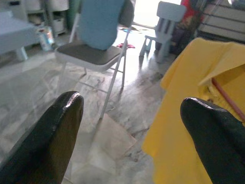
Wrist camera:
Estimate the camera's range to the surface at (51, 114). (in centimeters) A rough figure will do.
7 cm
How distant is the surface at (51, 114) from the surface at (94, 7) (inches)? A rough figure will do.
42 in
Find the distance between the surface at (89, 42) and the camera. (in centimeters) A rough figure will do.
104 cm
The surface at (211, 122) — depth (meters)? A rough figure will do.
0.07 m
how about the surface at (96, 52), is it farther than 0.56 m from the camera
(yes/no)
yes
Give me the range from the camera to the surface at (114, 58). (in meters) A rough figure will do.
1.00 m
